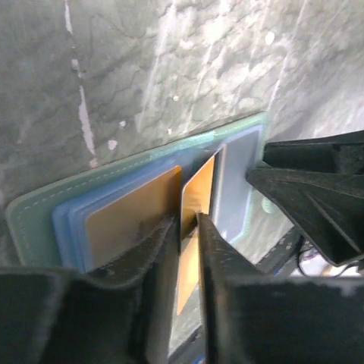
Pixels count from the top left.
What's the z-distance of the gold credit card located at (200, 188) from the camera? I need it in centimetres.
15.7
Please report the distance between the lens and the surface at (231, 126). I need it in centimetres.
17.0
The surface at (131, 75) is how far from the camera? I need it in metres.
0.111
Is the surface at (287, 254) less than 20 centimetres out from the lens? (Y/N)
N.
